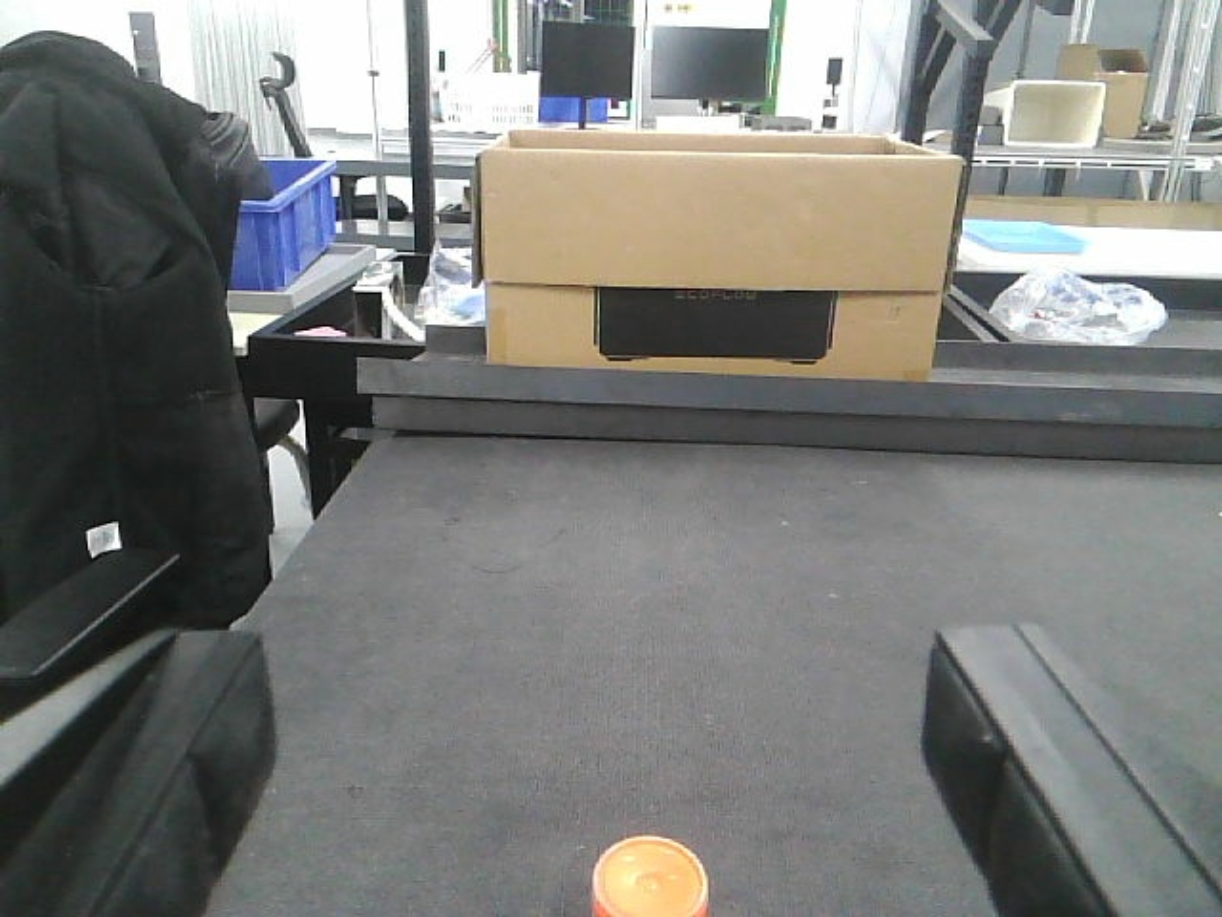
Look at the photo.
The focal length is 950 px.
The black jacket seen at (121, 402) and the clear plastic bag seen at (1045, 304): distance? 142.3 cm
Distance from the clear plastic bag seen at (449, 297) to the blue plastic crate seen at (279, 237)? 27.4 cm
